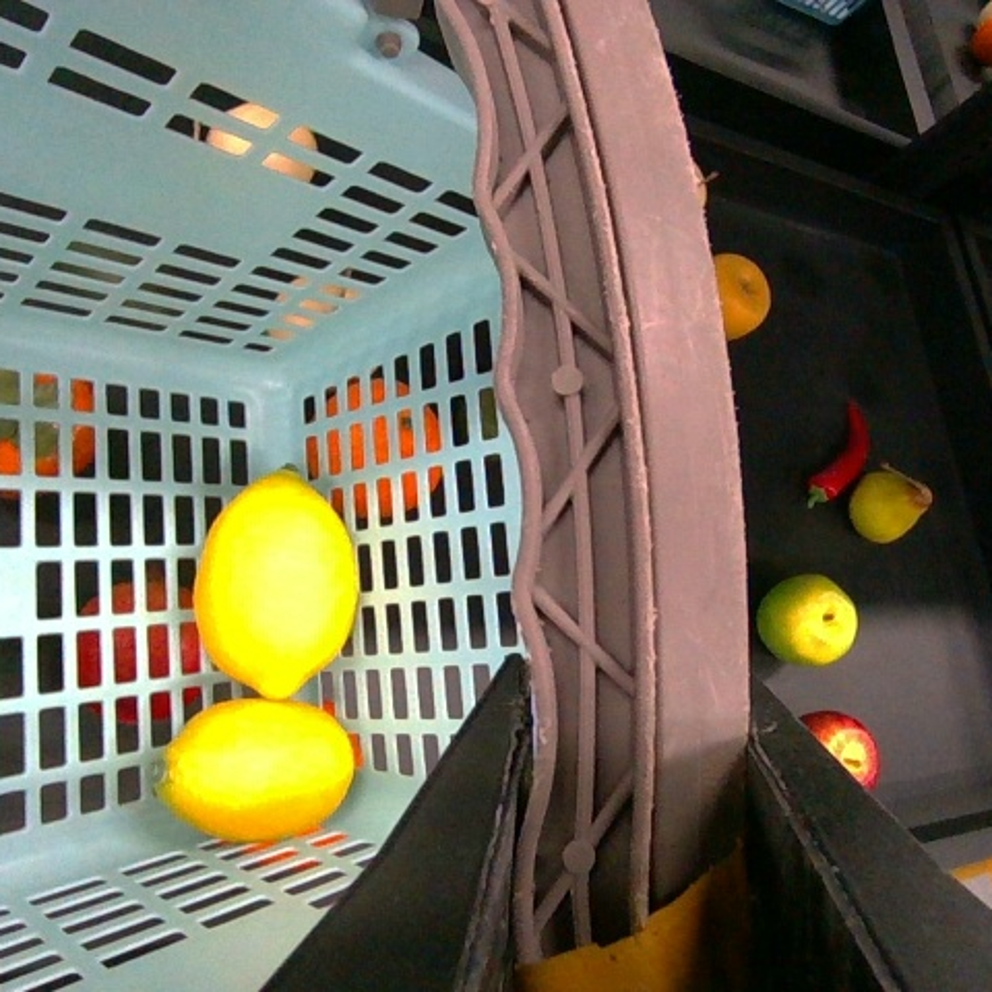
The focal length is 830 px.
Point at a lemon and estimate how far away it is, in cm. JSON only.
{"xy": [275, 573], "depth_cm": 30.4}
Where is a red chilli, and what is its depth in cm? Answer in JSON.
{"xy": [842, 474], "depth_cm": 83.3}
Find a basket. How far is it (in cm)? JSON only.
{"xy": [230, 228], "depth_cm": 26.1}
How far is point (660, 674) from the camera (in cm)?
7.7
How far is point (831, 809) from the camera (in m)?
0.073
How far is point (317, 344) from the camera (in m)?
0.345
